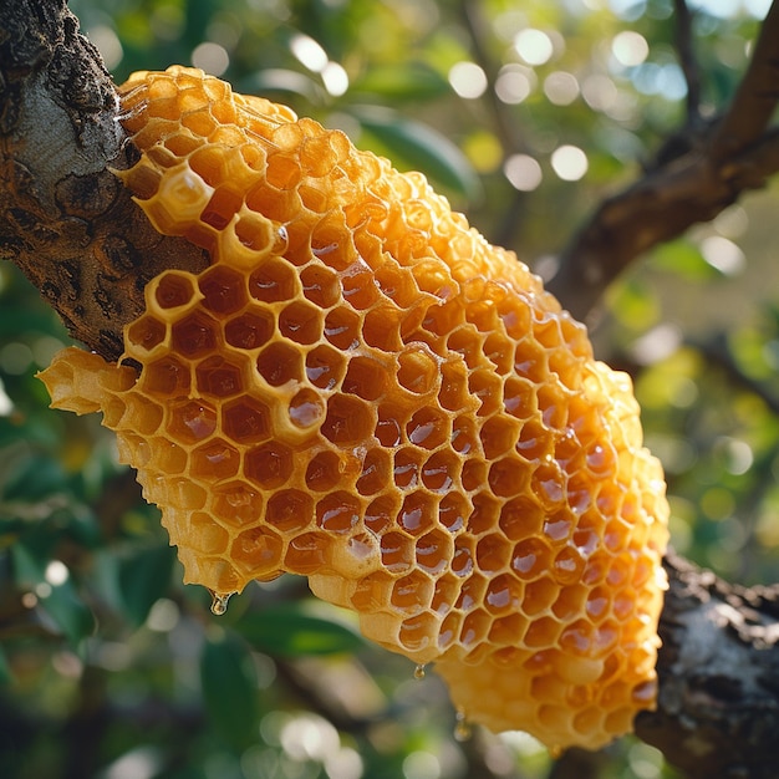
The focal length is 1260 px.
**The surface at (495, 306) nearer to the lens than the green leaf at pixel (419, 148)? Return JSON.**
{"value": true}

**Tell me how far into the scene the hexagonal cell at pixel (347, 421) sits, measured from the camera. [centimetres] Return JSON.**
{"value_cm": 13.1}

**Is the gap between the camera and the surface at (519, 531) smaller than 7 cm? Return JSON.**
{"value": false}

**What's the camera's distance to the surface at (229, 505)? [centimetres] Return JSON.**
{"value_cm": 13.0}

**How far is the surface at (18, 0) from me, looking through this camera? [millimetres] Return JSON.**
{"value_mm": 112}

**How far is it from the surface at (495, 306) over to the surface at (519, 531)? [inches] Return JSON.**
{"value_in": 1.0}

